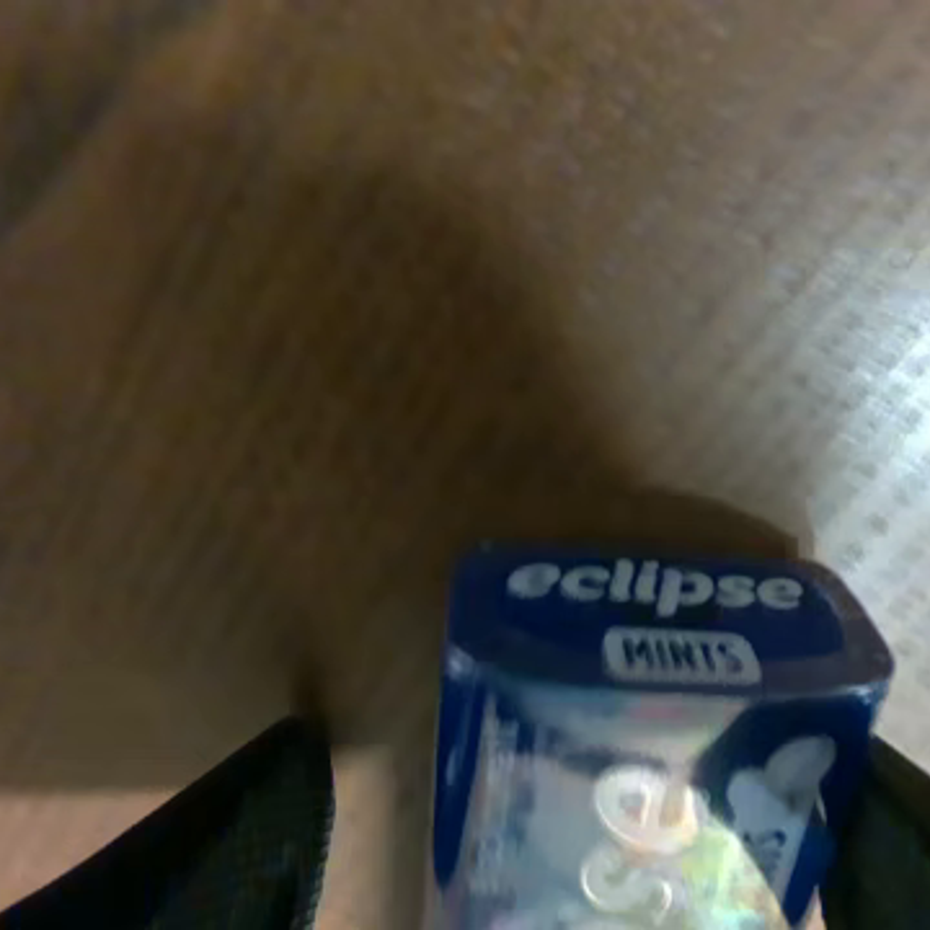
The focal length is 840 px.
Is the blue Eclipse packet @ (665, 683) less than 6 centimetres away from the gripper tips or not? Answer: Yes.
